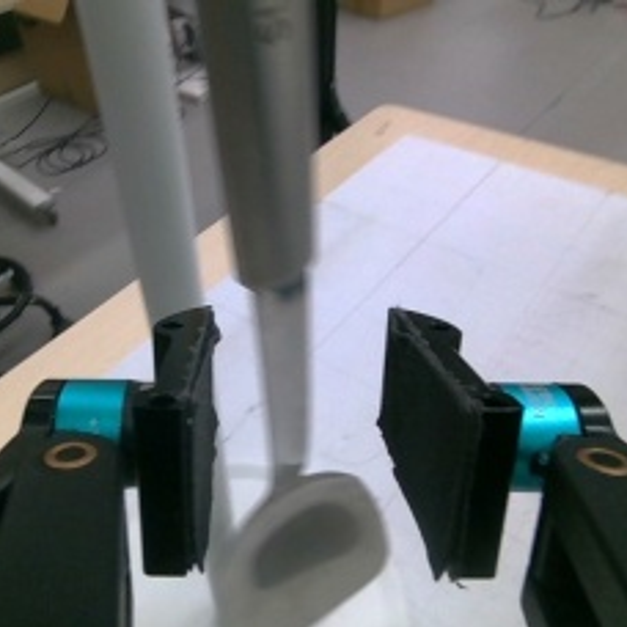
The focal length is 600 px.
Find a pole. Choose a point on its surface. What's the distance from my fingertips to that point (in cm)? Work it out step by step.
Where the fingertips would meet: pixel (293, 369), depth ≈ 11.4 cm
Pole: pixel (138, 152), depth ≈ 14.2 cm
Ahead = object depth - fingertip depth = 14.2 - 11.4 = 2.8 cm
Right of the fingertips ≈ -3.4 cm
Down from the fingertips ≈ -5.0 cm
Distance = sqrt(ahead^2 + right^2 + down^2) = sqrt(2.8^2 + (-3.4)^2 + (-5.0)^2) = 6.7 cm
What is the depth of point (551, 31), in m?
2.654
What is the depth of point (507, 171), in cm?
70.5
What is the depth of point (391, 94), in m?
2.311
